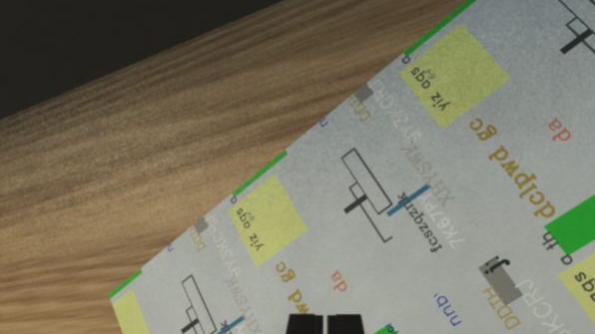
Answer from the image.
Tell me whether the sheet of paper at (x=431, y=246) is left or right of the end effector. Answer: Right
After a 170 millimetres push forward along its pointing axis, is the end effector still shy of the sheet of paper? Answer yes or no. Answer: No
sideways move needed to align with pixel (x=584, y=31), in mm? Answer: Right: 103 millimetres
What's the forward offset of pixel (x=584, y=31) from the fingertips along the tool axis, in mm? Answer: 114 millimetres
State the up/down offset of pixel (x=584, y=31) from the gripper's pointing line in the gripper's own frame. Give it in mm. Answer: Up: 53 millimetres
